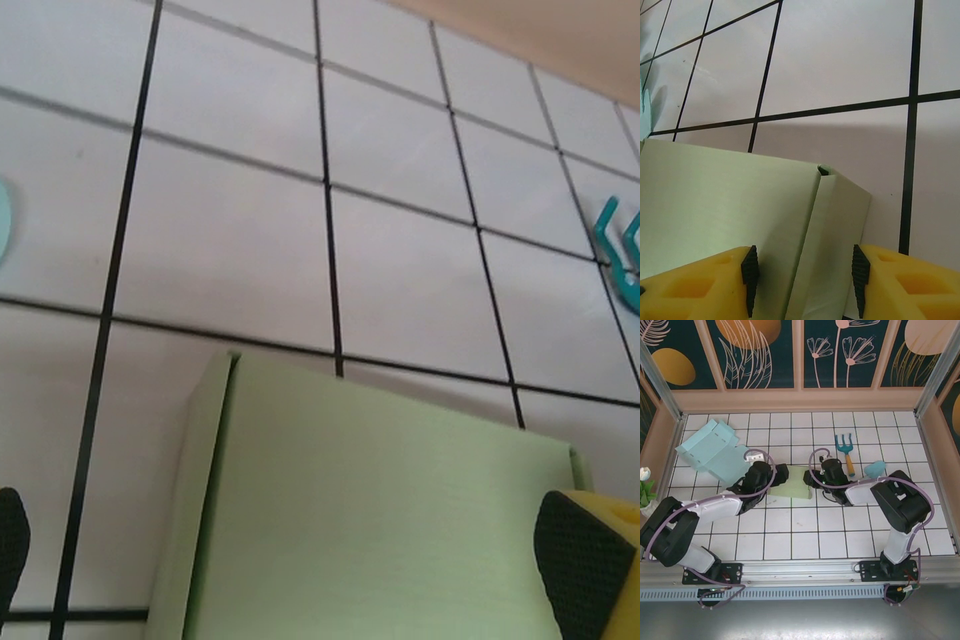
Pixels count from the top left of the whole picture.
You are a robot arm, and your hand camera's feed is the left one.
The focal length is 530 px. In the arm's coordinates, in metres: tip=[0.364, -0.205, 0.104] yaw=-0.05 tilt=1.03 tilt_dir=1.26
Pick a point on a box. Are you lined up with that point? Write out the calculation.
Box: pixel (368, 520)
Going straight down, the gripper lands at: (193, 548)
Gap right in the picture ≈ 0.055 m
Gap up in the picture ≈ 0.011 m
Picture right, in the arm's axes = (cos(yaw), sin(yaw)) = (cos(-0.05), sin(-0.05)) = (0.999, -0.050)
Picture up, in the arm's axes = (-sin(yaw), cos(yaw)) = (0.050, 0.999)
Move = gap right × picture right + gap up × picture up = 0.055 × (0.999, -0.050) + 0.011 × (0.050, 0.999) = (0.055, 0.008) m
Target = tip + move = (0.364, -0.205) + (0.055, 0.008) = (0.419, -0.197) m
Length of the move = √(0.055² + 0.008²) = 0.056 m
Lined up (within 0.02 m)? 0.056 ≥ 0.02, so no
